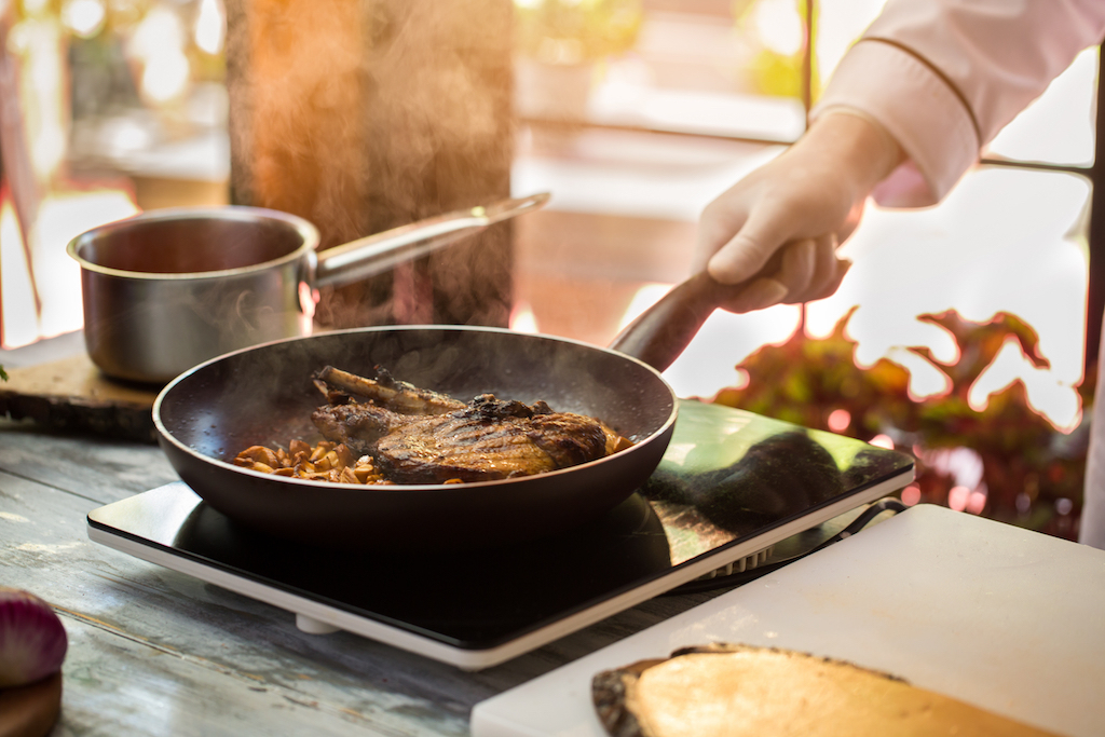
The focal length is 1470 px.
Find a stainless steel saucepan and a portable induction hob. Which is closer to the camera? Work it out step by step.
Stainless steel saucepan: pixel (230, 280), depth ≈ 89.0 cm
Portable induction hob: pixel (580, 565), depth ≈ 67.3 cm
Compare the depths: 67.3 < 89.0
Closer: portable induction hob
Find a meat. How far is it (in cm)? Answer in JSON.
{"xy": [460, 436], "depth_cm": 72.5}
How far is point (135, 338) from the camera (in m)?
0.908
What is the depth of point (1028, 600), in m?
0.675
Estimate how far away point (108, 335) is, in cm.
91.3
